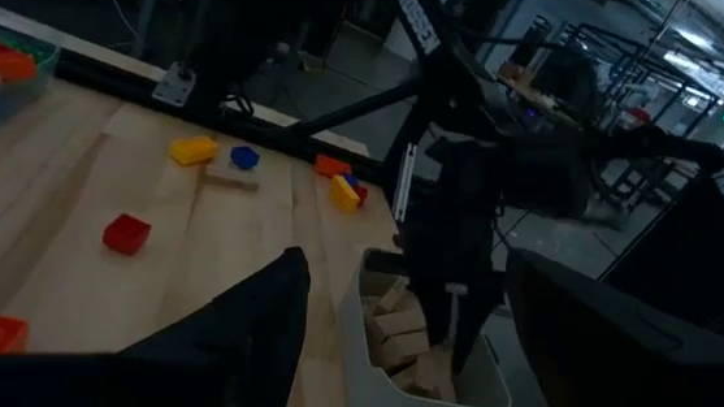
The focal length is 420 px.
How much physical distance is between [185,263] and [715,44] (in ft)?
19.07

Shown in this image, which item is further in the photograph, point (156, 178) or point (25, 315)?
point (156, 178)

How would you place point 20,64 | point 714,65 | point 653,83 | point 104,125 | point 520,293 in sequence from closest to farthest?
point 520,293
point 20,64
point 104,125
point 714,65
point 653,83

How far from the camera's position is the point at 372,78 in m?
4.56

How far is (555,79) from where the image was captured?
5191mm

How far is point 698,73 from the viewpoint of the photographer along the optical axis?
14.329 feet

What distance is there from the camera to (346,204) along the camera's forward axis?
0.70 meters

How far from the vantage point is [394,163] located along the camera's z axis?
82.8 centimetres

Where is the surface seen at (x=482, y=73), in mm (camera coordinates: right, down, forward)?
(116, -125, 400)

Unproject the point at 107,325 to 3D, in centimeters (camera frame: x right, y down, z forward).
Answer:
(-22.0, 10.5, 36.7)

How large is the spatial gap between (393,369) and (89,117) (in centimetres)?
53.6

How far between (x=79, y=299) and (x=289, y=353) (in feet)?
1.22

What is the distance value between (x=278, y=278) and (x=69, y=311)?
14.54 inches

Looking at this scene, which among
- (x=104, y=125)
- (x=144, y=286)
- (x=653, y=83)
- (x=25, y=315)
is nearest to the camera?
(x=25, y=315)

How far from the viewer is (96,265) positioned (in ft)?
1.35

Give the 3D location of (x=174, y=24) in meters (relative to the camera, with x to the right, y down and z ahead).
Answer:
(-1.456, -1.396, 3.270)

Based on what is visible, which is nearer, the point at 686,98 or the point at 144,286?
the point at 144,286

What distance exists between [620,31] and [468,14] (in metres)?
5.45

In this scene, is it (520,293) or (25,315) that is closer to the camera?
(520,293)

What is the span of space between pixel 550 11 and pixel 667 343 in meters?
6.07

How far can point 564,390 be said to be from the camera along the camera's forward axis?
0.262 feet

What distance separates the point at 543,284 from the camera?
8.5 centimetres

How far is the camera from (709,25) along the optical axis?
4.51 m
